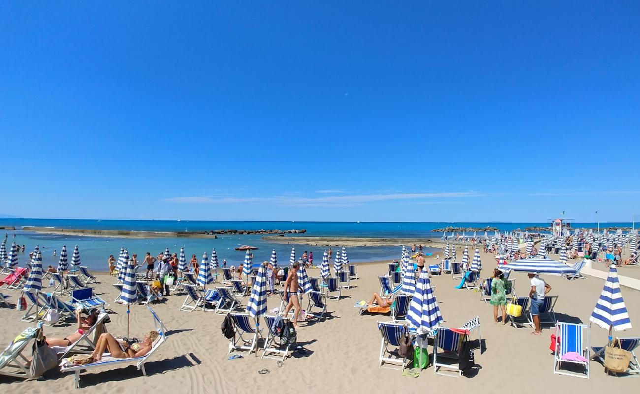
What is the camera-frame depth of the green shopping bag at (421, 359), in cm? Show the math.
Opposite edges: (418, 346), (418, 368)
Real size across the line of sight ≈ 36.5 cm
Size in pixels = 368 − 346 = 22 px
Focal length ≈ 350 px
Depth = focal length × real size ÷ size in pixels = 350 × 36.5 ÷ 22 = 580.7 cm
